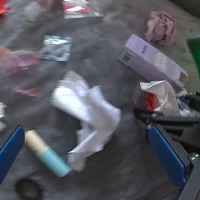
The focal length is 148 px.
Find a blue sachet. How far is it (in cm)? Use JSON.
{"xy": [57, 48], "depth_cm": 22.0}
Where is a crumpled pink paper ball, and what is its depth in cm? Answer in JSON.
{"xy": [160, 26], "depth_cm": 22.3}
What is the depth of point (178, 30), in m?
0.286
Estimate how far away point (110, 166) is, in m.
0.168
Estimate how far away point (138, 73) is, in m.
0.227
